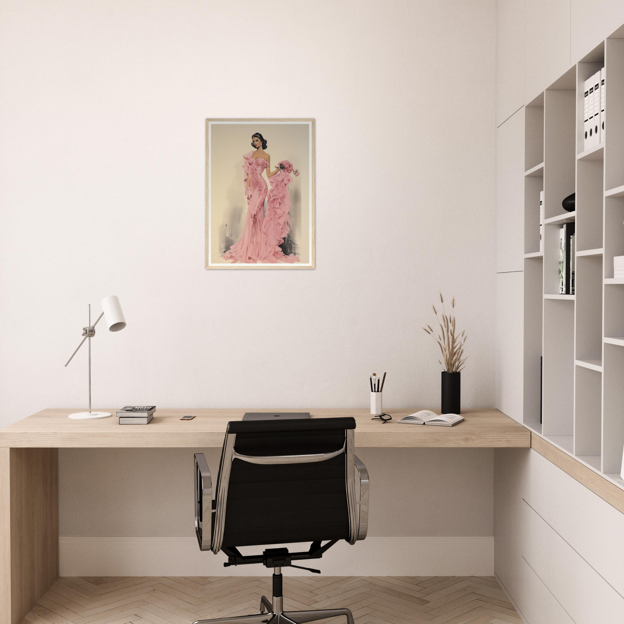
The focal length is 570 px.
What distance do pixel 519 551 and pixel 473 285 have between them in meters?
1.27

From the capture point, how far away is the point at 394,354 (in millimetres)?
2967

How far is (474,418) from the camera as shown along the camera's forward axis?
2711 mm

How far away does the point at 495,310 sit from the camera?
2945mm

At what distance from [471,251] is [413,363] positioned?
0.65m

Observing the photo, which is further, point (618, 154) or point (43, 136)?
point (43, 136)

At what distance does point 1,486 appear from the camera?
242 centimetres

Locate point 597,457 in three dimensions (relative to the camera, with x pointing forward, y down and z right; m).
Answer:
(2.01, 0.51, 1.00)

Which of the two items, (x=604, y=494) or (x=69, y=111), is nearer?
(x=604, y=494)

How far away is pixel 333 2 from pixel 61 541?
3.09 m

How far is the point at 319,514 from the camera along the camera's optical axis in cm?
202

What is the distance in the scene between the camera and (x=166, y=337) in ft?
9.71

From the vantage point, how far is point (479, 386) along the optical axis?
2975 millimetres

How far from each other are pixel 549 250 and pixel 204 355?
5.61ft

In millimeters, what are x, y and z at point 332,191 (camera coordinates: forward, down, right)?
(2953, -618, 104)

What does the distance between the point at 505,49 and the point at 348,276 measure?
1.34 m

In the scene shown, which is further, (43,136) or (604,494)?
(43,136)

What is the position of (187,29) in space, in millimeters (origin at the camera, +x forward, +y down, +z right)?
(2930, -1442, -635)

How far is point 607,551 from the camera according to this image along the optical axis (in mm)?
1731

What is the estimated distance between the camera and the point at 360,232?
9.70 feet

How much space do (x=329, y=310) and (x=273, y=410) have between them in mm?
582
